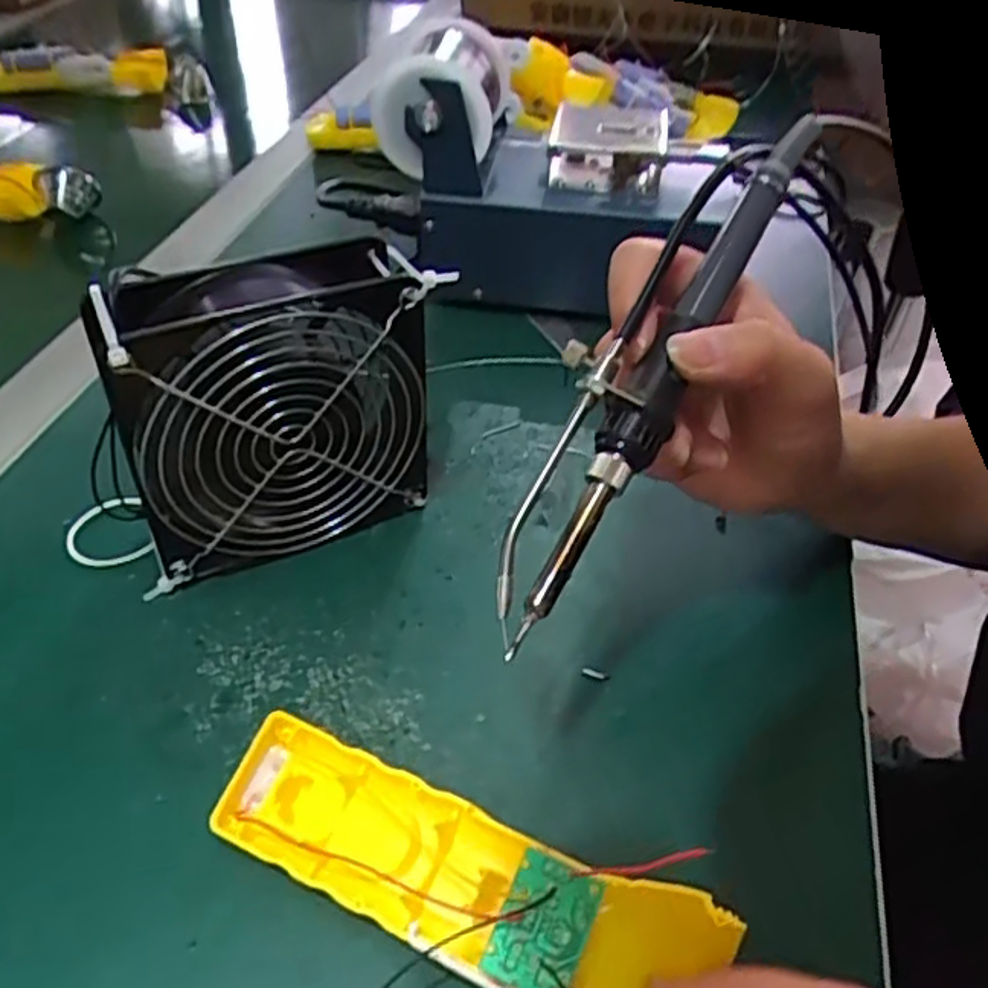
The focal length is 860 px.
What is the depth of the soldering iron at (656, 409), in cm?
27.3
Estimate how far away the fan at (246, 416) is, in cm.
35.7
